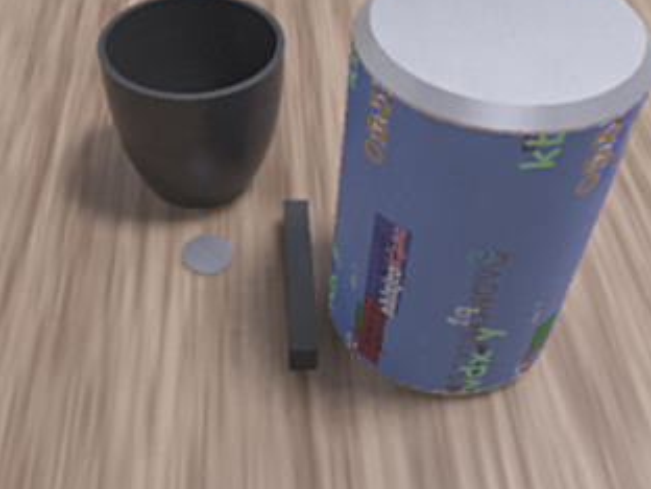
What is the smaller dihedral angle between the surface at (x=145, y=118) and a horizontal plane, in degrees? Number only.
88
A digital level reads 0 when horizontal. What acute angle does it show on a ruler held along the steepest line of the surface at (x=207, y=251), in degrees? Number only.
0
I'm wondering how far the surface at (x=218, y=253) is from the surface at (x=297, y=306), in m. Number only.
0.043
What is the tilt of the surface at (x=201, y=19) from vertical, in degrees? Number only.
1
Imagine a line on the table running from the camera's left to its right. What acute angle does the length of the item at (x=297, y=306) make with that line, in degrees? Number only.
86
